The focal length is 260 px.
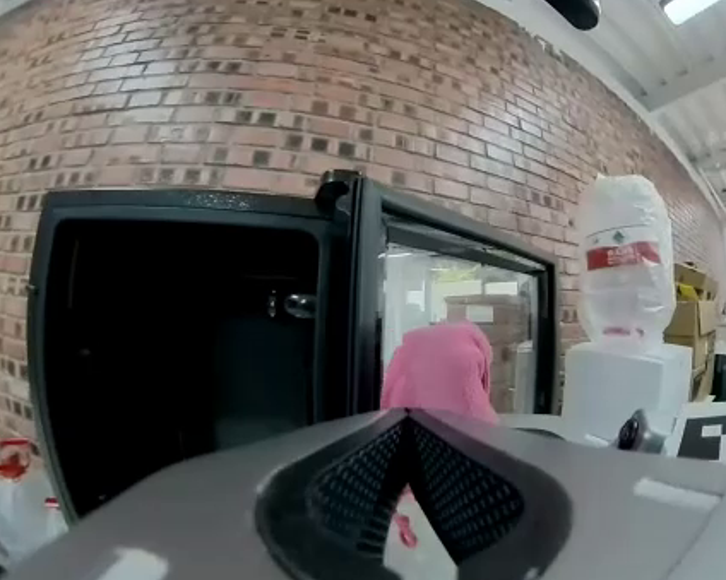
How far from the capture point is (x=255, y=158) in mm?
595

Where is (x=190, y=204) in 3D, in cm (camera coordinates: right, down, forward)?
(-16.6, -8.0, 22.5)

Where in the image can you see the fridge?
(185, 349)

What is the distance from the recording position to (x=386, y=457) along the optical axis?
0.091m

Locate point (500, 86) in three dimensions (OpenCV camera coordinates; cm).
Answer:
(51.2, -81.5, 76.1)

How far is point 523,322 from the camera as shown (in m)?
0.349

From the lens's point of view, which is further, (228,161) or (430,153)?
(430,153)

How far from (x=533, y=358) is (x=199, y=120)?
930 mm

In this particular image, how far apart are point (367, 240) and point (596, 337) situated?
70.4cm

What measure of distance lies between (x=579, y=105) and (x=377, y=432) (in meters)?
1.698

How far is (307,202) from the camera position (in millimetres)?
244

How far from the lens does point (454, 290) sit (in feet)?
0.914

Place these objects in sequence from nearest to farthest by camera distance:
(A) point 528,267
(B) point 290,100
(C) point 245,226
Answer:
(C) point 245,226 → (A) point 528,267 → (B) point 290,100

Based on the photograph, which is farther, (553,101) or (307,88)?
(553,101)

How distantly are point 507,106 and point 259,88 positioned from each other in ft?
2.834

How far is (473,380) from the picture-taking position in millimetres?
121

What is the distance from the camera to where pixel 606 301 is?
48.0 centimetres

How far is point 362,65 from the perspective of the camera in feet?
2.150

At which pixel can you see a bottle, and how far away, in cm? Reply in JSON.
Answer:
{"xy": [625, 266], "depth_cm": 42.9}
